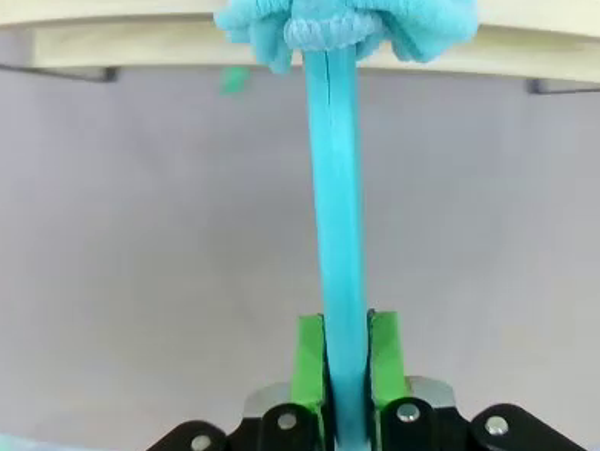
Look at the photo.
Input: From this vantage point, how far off is the surface at x=29, y=345?
[1] 95.5 cm
[2] 168.6 cm
[3] 54.1 cm
Output: 3
Input: The surface at x=545, y=20 or the surface at x=86, y=86, farther from camera?
[1] the surface at x=545, y=20
[2] the surface at x=86, y=86
Output: 2
Input: Which is farther from the spot the photo was taken from, the surface at x=22, y=13 or the surface at x=270, y=135?
[1] the surface at x=270, y=135
[2] the surface at x=22, y=13
Output: 1
Input: Could you figure out which of the surface at x=396, y=9 and the surface at x=450, y=272 is farther away?
[1] the surface at x=396, y=9
[2] the surface at x=450, y=272
Output: 2
Input: Estimate, in the real 3D scene, the distance from the surface at x=22, y=13 to the surface at x=29, y=345.
[1] 47.9 cm
[2] 91.9 cm
[3] 13.0 cm
[4] 25.0 cm
Output: 1
Input: How far from the surface at x=270, y=135 is the surface at x=450, y=272?
[1] 75.6 cm
[2] 11.4 cm
[3] 40.3 cm
[4] 21.5 cm
Output: 4
